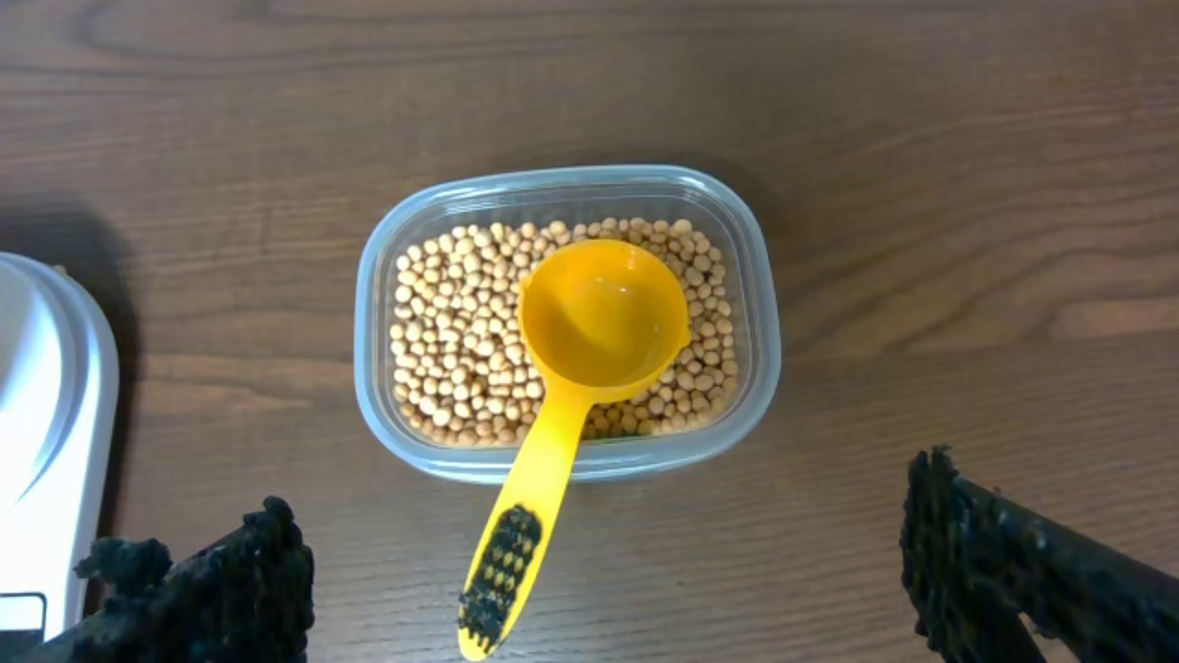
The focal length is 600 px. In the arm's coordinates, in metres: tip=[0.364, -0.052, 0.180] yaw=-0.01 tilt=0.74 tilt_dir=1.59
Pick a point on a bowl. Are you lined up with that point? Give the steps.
Bowl: pixel (586, 194)
Spot straight below the gripper: (597, 529)
Gap right in the image ≈ -0.003 m
Gap up in the image ≈ 0.132 m
Image right, in the arm's axes = (cos(yaw), sin(yaw)) = (cos(-0.01), sin(-0.01)) = (1.000, -0.010)
Image up, in the arm's axes = (-sin(yaw), cos(yaw)) = (0.010, 1.000)
Move = gap right * image right + gap up * image up = -0.003 * (1.000, -0.010) + 0.132 * (0.010, 1.000) = (-0.002, 0.132) m
Target = tip + move = (0.364, -0.052) + (-0.002, 0.132) = (0.362, 0.080) m
Length of the move = sqrt((-0.002)^2 + 0.132^2) = 0.132 m
Lined up (within 0.02 m)? 0.132 >= 0.02, so no
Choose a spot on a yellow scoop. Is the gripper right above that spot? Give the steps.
Yellow scoop: pixel (603, 306)
Spot straight below the gripper: (597, 529)
Gap right in the image ≈ 0.003 m
Gap up in the image ≈ 0.087 m
Image right, in the arm's axes = (cos(yaw), sin(yaw)) = (cos(-0.01), sin(-0.01)) = (1.000, -0.010)
Image up, in the arm's axes = (-sin(yaw), cos(yaw)) = (0.010, 1.000)
Move = gap right * image right + gap up * image up = 0.003 * (1.000, -0.010) + 0.087 * (0.010, 1.000) = (0.004, 0.087) m
Target = tip + move = (0.364, -0.052) + (0.004, 0.087) = (0.368, 0.035) m
Length of the move = sqrt(0.004^2 + 0.087^2) = 0.087 m
Lined up (within 0.02 m)? 0.087 >= 0.02, so no
